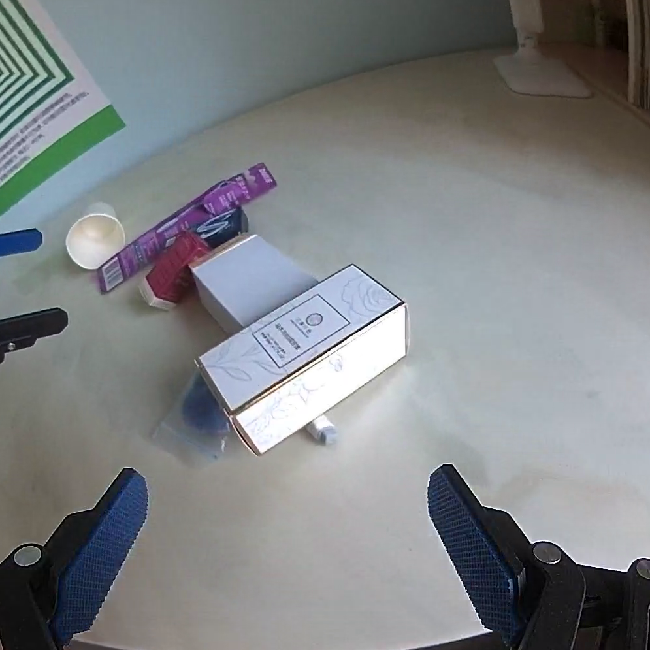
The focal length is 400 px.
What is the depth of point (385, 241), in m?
0.301
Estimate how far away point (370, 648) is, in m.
0.168
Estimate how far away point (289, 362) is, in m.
0.201
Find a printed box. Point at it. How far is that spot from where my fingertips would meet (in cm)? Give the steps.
Where the fingertips would meet: at (289, 477), depth ≈ 12.9 cm
Printed box: at (308, 360), depth ≈ 19.9 cm
Ahead = object depth - fingertip depth = 19.9 - 12.9 = 7.0 cm
Right of the fingertips ≈ 1.0 cm
Down from the fingertips ≈ -4.0 cm
Straight-line distance = sqrt(ahead^2 + right^2 + down^2) = sqrt(7.0^2 + 1.0^2 + (-4.0)^2) = 8.1 cm
